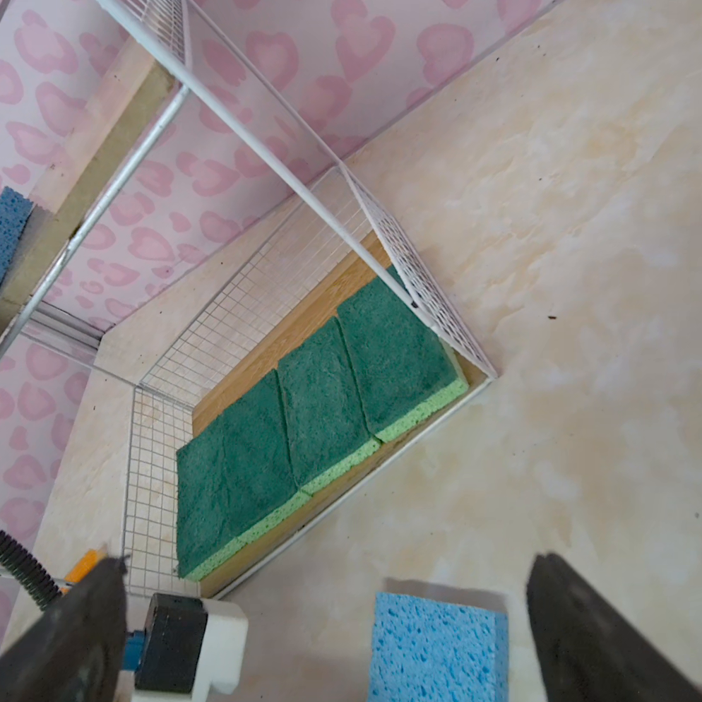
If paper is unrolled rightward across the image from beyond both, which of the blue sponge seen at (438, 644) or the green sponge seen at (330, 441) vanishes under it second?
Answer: the blue sponge
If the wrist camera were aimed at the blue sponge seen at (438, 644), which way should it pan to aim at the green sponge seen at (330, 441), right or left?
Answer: left
